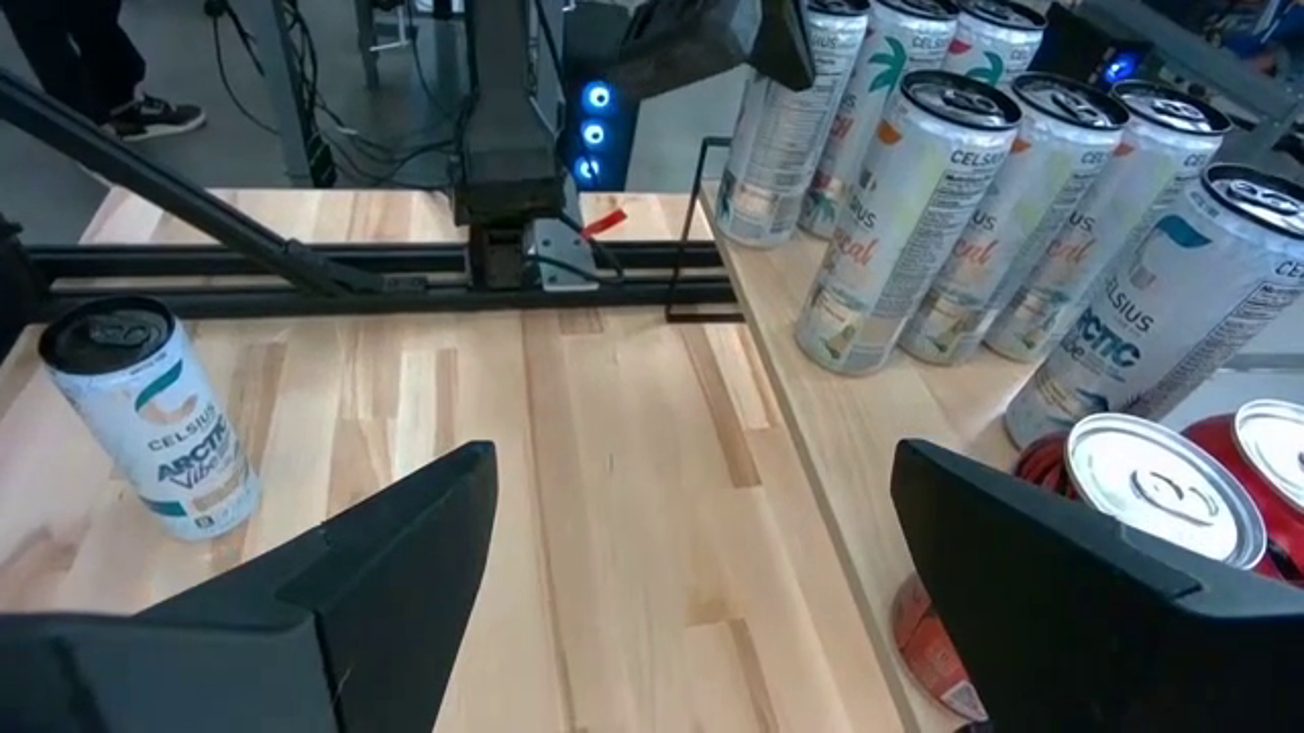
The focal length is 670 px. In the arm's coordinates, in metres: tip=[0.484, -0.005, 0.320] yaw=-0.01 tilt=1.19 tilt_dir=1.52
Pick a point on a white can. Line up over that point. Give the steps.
White can: at (1207, 282)
Spot straight below the gripper: below the image
Error right in the image ≈ 0.217 m
Error up in the image ≈ 0.146 m
Image right, in the arm's axes = (cos(yaw), sin(yaw)) = (cos(-0.01), sin(-0.01)) = (1.000, -0.010)
Image up, in the arm's axes = (-sin(yaw), cos(yaw)) = (0.010, 1.000)
Move = error right × image right + error up × image up = 0.217 × (1.000, -0.010) + 0.146 × (0.010, 1.000) = (0.218, 0.144) m
New position = tip + move = (0.484, -0.005) + (0.218, 0.144) = (0.702, 0.139) m
Length of the move = √(0.218² + 0.144²) = 0.261 m
Lined up before the move (within 0.02 m)? 0.261 ≥ 0.02, so no
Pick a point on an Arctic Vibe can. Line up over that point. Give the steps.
Arctic Vibe can: at (785, 119)
Spot straight below the gripper: below the image
Error right in the image ≈ 0.076 m
Error up in the image ≈ 0.316 m
Image right, in the arm's axes = (cos(yaw), sin(yaw)) = (cos(-0.01), sin(-0.01)) = (1.000, -0.010)
Image up, in the arm's axes = (-sin(yaw), cos(yaw)) = (0.010, 1.000)
Move = error right × image right + error up × image up = 0.076 × (1.000, -0.010) + 0.316 × (0.010, 1.000) = (0.079, 0.315) m
New position = tip + move = (0.484, -0.005) + (0.079, 0.315) = (0.563, 0.310) m
Length of the move = √(0.079² + 0.315²) = 0.325 m
Lined up before the move (within 0.02 m)? 0.325 ≥ 0.02, so no
